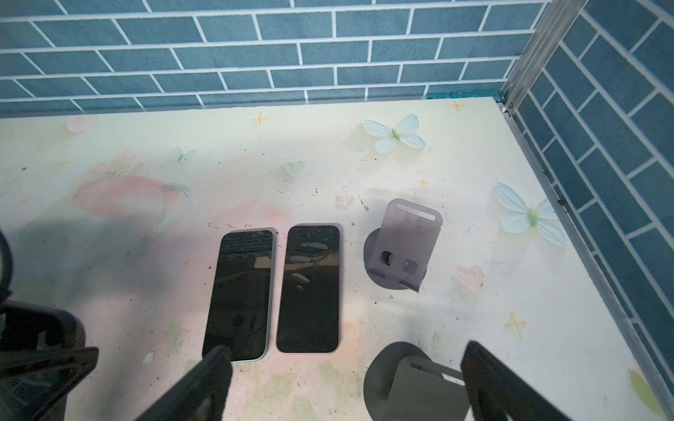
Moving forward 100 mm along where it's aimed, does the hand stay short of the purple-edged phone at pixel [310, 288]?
Yes
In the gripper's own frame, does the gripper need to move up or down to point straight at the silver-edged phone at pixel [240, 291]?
down
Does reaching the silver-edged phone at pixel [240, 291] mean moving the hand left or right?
left
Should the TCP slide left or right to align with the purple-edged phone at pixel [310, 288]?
left
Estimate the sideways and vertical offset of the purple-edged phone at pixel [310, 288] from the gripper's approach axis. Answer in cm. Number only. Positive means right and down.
(-3.7, 11.5)
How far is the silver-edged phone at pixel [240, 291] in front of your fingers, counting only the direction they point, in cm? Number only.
16.2
